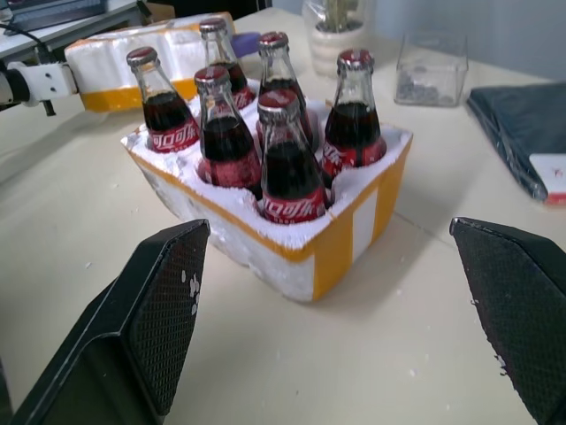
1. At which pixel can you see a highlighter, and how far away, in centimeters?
not in view
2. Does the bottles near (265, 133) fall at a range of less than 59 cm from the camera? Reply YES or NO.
YES
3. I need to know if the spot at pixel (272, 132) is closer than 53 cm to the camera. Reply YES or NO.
YES
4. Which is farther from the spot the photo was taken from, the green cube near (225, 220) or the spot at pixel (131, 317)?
green cube not visible
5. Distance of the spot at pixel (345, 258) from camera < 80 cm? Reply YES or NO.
YES
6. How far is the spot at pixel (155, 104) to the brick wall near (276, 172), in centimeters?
not in frame
